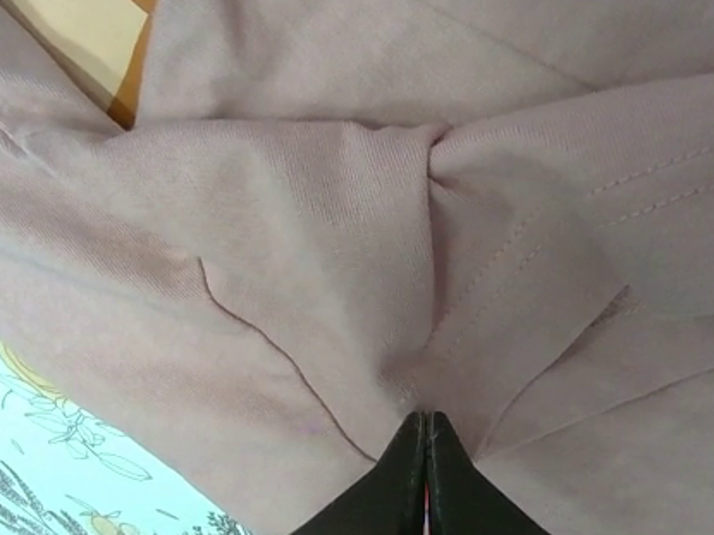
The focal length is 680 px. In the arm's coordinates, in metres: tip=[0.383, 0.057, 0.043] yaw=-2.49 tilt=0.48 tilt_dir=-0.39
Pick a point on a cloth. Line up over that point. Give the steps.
Cloth: at (621, 195)
Spot straight below the gripper: (442, 393)
Gap right in the image: about 0.036 m
Gap up in the image: about 0.053 m
Image right, in the arm's axes = (cos(yaw), sin(yaw)) = (cos(-2.49), sin(-2.49)) = (-0.795, -0.606)
Image up, in the arm's axes = (-sin(yaw), cos(yaw)) = (0.606, -0.795)
Move = gap right * image right + gap up * image up = 0.036 * (-0.795, -0.606) + 0.053 * (0.606, -0.795) = (0.003, -0.064) m
New position = tip + move = (0.383, 0.057) + (0.003, -0.064) = (0.386, -0.007) m
Length of the move = sqrt(0.003^2 + (-0.064)^2) = 0.064 m
Already lined up (within 0.02 m)? 0.064 >= 0.02, so no
